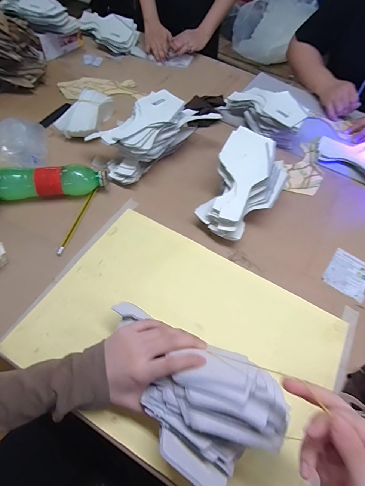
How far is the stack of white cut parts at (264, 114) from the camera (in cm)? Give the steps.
Edge pixels: (227, 98), (298, 132)
Actual size ≈ 19.9 cm
Size in the image = sqrt((298 - 227)^2 + (132 - 98)^2) = 79 px
Focal length ≈ 280 px
Distance = focal length * actual size / size in the image = 280 * 19.9 / 79 = 70.5 cm
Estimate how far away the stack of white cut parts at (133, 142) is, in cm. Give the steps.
Edge pixels: (108, 175), (191, 115)
Actual size ≈ 22.5 cm
Size in the image = sqrt((191 - 108)^2 + (175 - 115)^2) = 102 px
Distance = focal length * actual size / size in the image = 280 * 22.5 / 102 = 61.8 cm
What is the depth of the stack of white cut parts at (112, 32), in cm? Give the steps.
Edge pixels: (83, 12), (135, 45)
Actual size ≈ 20.0 cm
Size in the image = sqrt((135 - 83)^2 + (45 - 12)^2) = 62 px
Distance = focal length * actual size / size in the image = 280 * 20.0 / 62 = 90.3 cm
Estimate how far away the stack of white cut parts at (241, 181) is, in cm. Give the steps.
Edge pixels: (266, 137), (219, 236)
Actual size ≈ 21.3 cm
Size in the image = sqrt((266 - 219)^2 + (236 - 137)^2) = 110 px
Distance = focal length * actual size / size in the image = 280 * 21.3 / 110 = 54.2 cm
